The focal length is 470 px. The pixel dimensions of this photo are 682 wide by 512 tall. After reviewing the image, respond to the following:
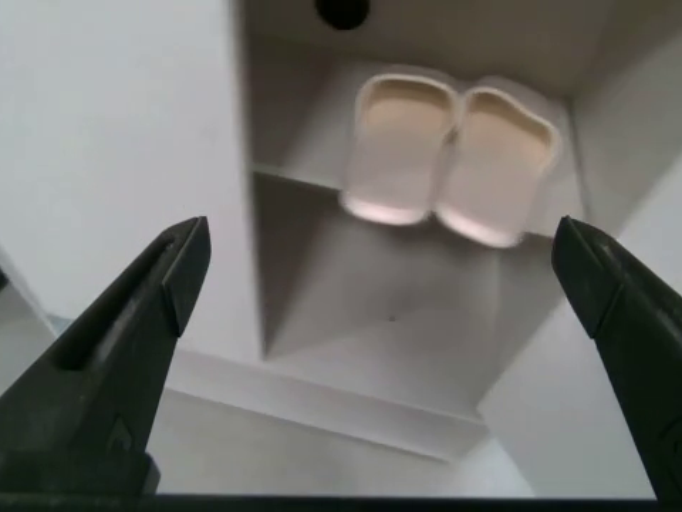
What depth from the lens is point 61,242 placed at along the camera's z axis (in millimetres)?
417

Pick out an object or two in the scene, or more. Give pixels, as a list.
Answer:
- cream slippers (397,160)

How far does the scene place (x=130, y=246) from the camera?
1.312 feet

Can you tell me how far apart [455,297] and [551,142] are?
28.1cm

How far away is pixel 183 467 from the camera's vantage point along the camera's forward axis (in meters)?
0.64

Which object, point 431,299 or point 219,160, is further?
point 431,299

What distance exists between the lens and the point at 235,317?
449 mm

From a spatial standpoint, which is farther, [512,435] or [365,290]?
[365,290]

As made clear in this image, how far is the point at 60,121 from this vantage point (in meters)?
0.32

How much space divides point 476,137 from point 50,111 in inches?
13.25

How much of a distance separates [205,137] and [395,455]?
1.770 ft

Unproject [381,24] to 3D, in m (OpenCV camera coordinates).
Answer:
(0.044, -0.247, 0.494)

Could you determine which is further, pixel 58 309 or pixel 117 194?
pixel 58 309

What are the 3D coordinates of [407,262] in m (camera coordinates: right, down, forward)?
(0.096, 0.009, 0.671)

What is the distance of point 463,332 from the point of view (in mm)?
603

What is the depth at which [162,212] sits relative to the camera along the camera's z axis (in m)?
0.36

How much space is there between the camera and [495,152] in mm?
412

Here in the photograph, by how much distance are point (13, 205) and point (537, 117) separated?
456 mm
